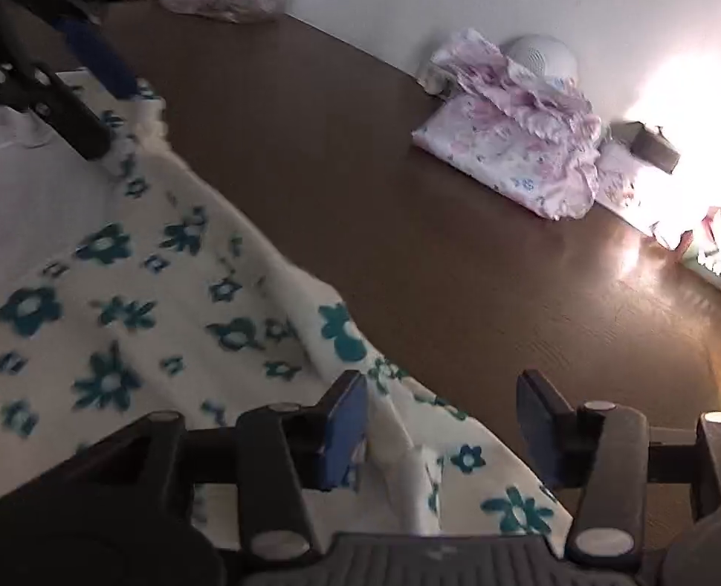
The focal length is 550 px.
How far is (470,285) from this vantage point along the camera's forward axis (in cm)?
35.4

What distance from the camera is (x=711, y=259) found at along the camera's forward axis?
474 millimetres

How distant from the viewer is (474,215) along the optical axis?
1.421 feet

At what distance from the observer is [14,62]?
195mm

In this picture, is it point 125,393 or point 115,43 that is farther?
point 115,43

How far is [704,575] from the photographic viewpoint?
4.6cm

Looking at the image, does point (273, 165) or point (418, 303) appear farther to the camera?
point (273, 165)

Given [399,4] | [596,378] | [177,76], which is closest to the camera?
[596,378]

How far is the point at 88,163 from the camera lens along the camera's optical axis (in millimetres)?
293

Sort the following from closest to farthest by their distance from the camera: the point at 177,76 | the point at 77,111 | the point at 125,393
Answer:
1. the point at 125,393
2. the point at 77,111
3. the point at 177,76

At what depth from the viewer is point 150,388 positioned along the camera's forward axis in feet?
0.699

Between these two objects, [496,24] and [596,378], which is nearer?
[596,378]

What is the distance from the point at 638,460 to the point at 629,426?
0.012m

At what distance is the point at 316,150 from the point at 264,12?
393mm

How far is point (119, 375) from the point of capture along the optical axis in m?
0.215

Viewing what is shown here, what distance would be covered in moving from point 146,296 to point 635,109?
1.845 feet

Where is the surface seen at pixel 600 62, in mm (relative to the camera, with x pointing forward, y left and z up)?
(566, -277, 271)

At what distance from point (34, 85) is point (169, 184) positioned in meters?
0.097

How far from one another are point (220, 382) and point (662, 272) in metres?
0.424

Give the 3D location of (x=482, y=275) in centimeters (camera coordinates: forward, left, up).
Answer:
(36.7, -8.1, 1.2)

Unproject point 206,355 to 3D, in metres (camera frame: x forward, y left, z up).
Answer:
(0.228, 0.066, -0.027)

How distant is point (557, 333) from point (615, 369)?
1.76 inches

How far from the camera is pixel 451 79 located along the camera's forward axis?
0.660 meters
